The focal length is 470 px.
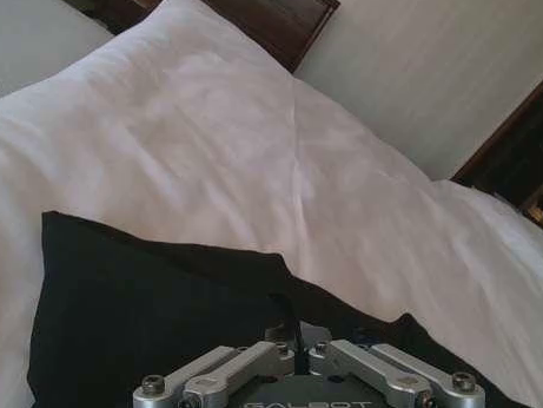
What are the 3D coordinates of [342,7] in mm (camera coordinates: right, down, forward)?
(466, -1289, 3127)

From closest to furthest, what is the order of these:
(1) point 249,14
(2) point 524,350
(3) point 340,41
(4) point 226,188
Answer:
(4) point 226,188 < (2) point 524,350 < (1) point 249,14 < (3) point 340,41

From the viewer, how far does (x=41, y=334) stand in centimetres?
22.2

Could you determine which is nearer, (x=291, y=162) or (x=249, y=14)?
(x=291, y=162)

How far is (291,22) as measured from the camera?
2.722 metres

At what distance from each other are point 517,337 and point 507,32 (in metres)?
3.105

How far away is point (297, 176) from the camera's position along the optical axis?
62.0 cm

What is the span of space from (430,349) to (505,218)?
1121 millimetres

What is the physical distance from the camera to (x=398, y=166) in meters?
1.177

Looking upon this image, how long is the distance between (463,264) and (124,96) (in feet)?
2.040

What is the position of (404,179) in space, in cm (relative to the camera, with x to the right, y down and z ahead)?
(31.1, -5.6, 109.0)

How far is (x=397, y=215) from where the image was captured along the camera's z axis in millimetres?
800

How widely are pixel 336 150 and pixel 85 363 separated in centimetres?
71.5

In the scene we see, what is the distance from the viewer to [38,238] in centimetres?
28.1

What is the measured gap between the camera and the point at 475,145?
3.531 m

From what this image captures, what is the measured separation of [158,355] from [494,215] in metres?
1.423

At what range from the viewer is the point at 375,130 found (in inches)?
136.60

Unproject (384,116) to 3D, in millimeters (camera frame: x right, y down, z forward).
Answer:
(827, -639, 3440)

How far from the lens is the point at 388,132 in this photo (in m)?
3.483

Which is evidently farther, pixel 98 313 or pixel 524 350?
pixel 524 350

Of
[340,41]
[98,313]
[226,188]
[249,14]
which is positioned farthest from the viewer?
[340,41]

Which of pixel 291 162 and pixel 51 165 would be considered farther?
pixel 291 162

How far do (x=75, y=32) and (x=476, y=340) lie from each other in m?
1.066
